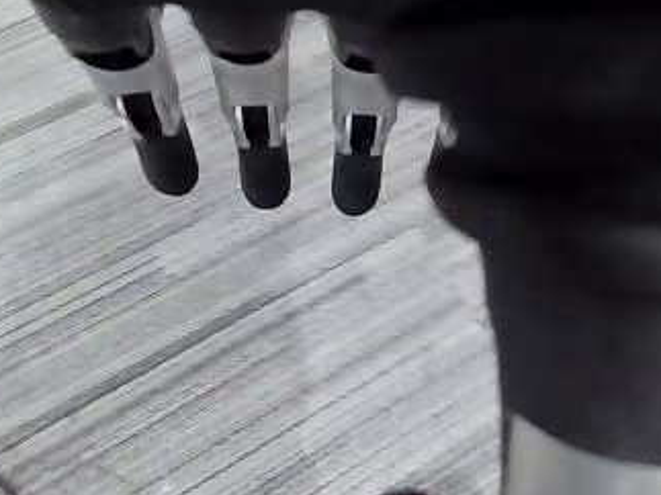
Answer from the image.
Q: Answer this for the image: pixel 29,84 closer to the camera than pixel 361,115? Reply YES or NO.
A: NO.
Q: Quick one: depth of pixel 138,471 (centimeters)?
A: 51.8
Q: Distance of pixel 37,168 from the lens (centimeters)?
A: 61.0
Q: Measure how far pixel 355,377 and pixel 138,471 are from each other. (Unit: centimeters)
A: 20.6
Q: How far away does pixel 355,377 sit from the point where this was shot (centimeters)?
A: 55.8
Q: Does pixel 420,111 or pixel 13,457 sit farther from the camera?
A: pixel 420,111
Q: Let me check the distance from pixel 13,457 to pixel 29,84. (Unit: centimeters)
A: 35.7
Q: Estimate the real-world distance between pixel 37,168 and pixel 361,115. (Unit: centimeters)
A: 53.8
